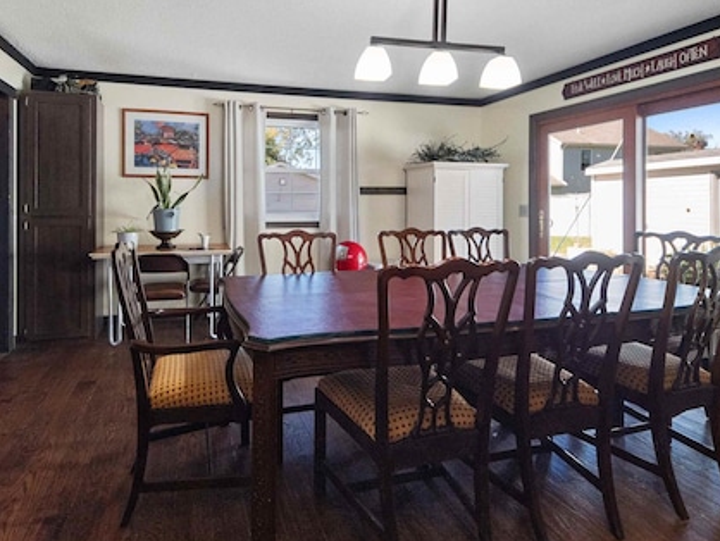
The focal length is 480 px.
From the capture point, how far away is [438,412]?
1652 millimetres

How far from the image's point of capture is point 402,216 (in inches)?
211

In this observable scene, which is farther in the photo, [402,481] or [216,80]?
[216,80]

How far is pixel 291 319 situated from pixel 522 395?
32.8 inches

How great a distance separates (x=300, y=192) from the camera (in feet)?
16.1

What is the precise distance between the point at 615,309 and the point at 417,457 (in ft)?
3.46

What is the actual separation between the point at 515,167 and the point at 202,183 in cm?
323

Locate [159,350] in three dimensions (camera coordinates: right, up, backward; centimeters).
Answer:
(-70, -27, -162)

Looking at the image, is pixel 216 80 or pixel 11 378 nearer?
pixel 11 378

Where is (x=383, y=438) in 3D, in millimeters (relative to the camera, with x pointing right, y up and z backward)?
(57, -509, -1568)

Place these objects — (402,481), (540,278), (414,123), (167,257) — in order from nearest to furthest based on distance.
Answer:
(402,481) < (540,278) < (167,257) < (414,123)

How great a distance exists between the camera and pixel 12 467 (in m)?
2.04

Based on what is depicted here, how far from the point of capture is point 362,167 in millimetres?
5108

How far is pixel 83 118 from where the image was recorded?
3589mm

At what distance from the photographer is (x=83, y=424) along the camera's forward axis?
2472 mm

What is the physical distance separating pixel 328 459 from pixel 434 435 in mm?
844

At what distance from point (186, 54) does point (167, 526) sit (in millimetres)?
3278

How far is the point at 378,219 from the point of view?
5.25 meters

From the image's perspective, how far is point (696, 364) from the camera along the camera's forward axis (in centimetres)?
217

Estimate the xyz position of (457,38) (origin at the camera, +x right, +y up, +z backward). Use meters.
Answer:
(0.69, 1.69, -3.41)

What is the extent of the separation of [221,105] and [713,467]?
4.28m

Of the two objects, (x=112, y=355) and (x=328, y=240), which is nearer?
(x=112, y=355)

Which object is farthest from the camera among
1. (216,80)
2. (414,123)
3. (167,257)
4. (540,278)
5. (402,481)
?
(414,123)
